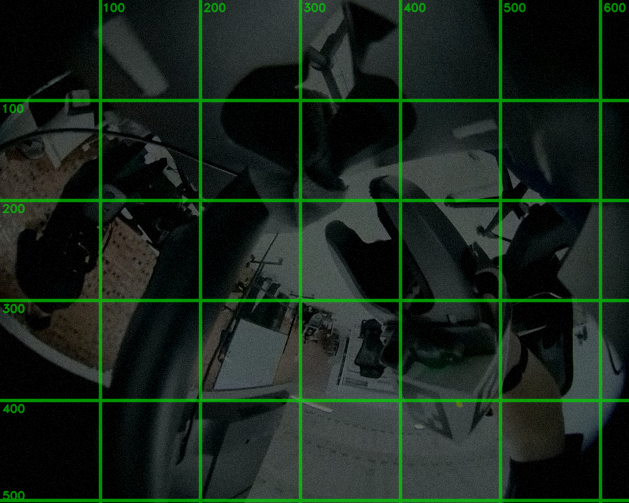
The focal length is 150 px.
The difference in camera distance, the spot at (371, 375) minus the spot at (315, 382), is -226 centimeters.
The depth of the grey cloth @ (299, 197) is 10 centimeters.
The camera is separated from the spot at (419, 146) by 5 centimeters.
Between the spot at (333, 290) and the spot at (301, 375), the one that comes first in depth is the spot at (333, 290).
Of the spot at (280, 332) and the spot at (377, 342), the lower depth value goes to the spot at (377, 342).
